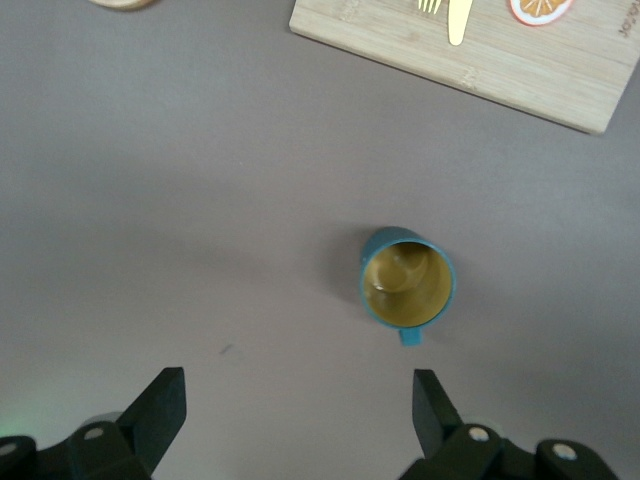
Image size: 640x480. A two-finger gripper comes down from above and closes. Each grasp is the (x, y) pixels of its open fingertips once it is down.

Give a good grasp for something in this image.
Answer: [[352, 294], [432, 329]]

